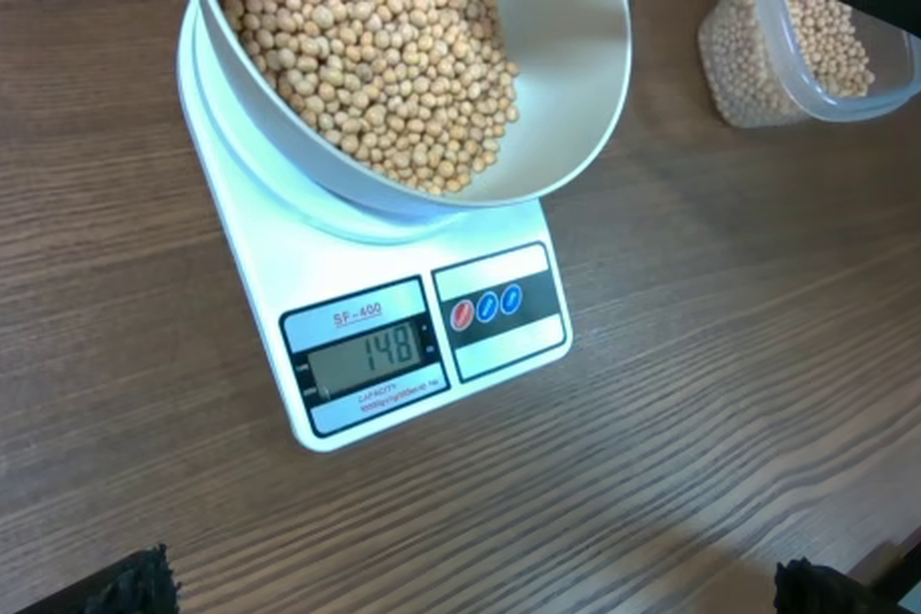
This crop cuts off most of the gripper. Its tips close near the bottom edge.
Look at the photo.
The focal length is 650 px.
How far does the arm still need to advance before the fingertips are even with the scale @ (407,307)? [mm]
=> about 204 mm
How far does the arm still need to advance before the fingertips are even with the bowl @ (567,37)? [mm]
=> about 248 mm
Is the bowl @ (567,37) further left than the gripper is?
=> nope
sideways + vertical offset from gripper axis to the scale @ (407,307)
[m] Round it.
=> left by 0.04 m and down by 0.04 m
